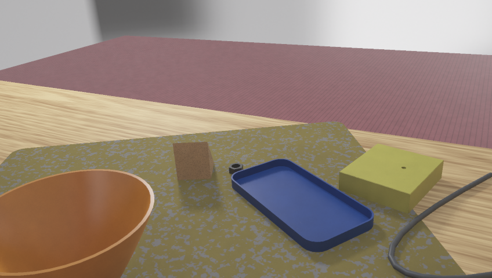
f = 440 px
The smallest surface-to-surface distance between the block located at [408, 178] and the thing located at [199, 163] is 15.2 cm.
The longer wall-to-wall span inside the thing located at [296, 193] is 15.9 cm.
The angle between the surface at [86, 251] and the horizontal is 58°.
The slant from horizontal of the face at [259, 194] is 0°.
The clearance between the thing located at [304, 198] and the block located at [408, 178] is 1.3 cm.
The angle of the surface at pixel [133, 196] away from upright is 27°.
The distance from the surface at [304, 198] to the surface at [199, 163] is 13.4 cm.
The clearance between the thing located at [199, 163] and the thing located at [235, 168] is 2.1 cm.
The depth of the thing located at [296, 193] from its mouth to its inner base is 1.0 cm.
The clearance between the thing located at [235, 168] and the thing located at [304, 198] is 1.0 cm.
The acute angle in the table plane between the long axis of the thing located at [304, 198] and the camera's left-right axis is 59°.
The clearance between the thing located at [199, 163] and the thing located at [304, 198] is 3.0 cm.
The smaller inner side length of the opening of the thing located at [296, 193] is 7.9 cm.
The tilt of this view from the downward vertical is 66°.
